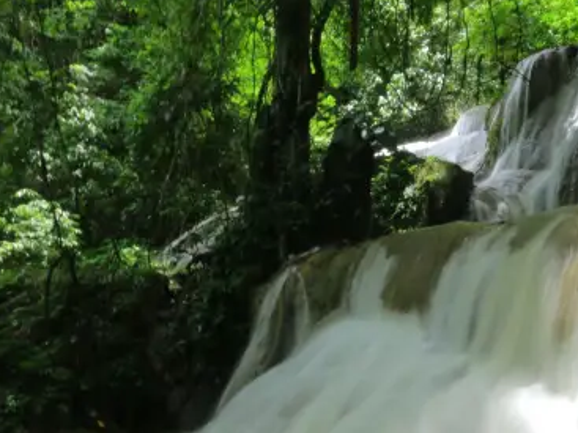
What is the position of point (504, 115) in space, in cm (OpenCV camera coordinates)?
(318, -146, 1056)

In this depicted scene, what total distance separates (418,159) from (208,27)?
3.12m

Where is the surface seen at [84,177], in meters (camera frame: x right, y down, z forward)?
(-2.75, -0.49, 10.45)

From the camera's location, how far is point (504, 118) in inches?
414

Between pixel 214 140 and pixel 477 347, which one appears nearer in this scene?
pixel 477 347

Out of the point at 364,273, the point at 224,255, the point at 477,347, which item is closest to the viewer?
the point at 477,347

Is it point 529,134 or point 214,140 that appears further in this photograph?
point 529,134

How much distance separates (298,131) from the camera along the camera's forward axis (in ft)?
26.5

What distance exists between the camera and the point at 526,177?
9.08 meters

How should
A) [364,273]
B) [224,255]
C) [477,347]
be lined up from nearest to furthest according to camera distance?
[477,347], [364,273], [224,255]

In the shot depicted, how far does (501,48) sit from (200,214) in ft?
21.2

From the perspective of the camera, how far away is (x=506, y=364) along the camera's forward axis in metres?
4.42

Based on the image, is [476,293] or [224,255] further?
[224,255]

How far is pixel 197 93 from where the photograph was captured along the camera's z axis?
309 inches

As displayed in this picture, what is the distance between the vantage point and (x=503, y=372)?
171 inches

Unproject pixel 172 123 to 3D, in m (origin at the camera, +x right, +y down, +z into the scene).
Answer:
(-1.22, -0.97, 8.21)

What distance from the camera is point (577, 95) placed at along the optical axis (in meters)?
9.36

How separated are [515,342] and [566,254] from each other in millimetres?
656

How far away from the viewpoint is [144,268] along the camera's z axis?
25.6 feet

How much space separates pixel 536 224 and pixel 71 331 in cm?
423

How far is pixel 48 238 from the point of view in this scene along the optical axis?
9.82 m

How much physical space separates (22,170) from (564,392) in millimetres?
8505

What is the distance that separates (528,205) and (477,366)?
4.36 meters
